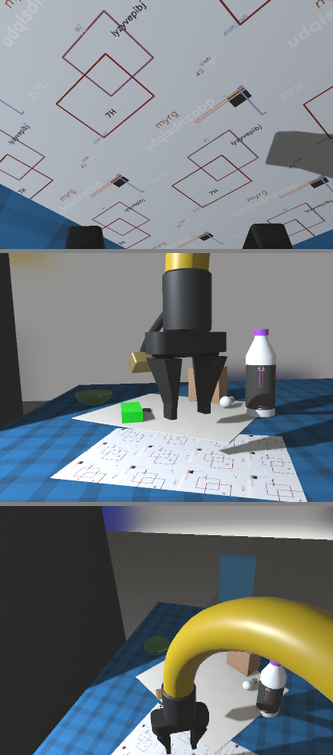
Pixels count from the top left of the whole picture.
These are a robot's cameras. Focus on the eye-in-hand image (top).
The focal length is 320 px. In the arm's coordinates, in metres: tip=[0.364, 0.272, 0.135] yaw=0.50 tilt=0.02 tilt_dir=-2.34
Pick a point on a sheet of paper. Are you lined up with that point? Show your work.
Sheet of paper: at (153, 116)
Going straight down, the gripper lands at: (166, 126)
Offset right in the image ~ -0.006 m
Offset up in the image ~ 0.006 m
Image right, in the arm's axes = (cos(yaw), sin(yaw)) = (cos(0.50), sin(0.50)) = (0.878, 0.479)
Image up, in the arm's axes = (-sin(yaw), cos(yaw)) = (-0.479, 0.878)
Move = offset right * image right + offset up * image up = -0.006 * (0.878, 0.479) + 0.006 * (-0.479, 0.878) = (-0.008, 0.002) m
New position = tip + move = (0.364, 0.272) + (-0.008, 0.002) = (0.356, 0.274) m
Distance to move = sqrt((-0.008)**2 + 0.002**2) = 0.008 m
Lined up (within 0.02 m)? 0.008 < 0.02, so yes
